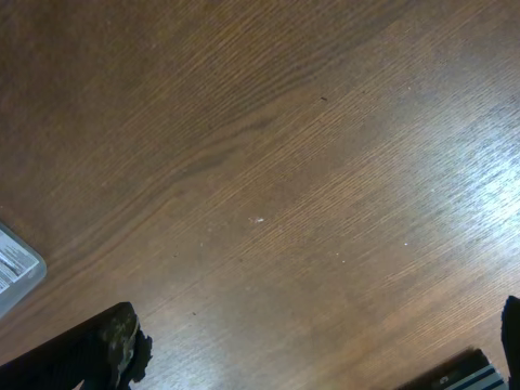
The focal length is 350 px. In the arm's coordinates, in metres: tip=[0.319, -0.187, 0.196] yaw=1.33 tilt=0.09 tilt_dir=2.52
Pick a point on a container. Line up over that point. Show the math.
Container: pixel (4, 270)
Going straight down, the gripper lands at: (299, 152)
Gap right in the image ≈ -0.236 m
Gap up in the image ≈ -0.087 m
Image right, in the arm's axes = (cos(yaw), sin(yaw)) = (cos(1.33), sin(1.33)) = (0.238, 0.971)
Image up, in the arm's axes = (-sin(yaw), cos(yaw)) = (-0.971, 0.238)
Move = gap right × image right + gap up × image up = -0.236 × (0.238, 0.971) + (-0.087) × (-0.971, 0.238) = (0.028, -0.250) m
Goal = tip + move = (0.319, -0.187) + (0.028, -0.250) = (0.347, -0.437) m
Length of the move = √(0.028² + (-0.250)²) = 0.252 m
Lined up before the move (within 0.02 m)? 0.252 ≥ 0.02, so no
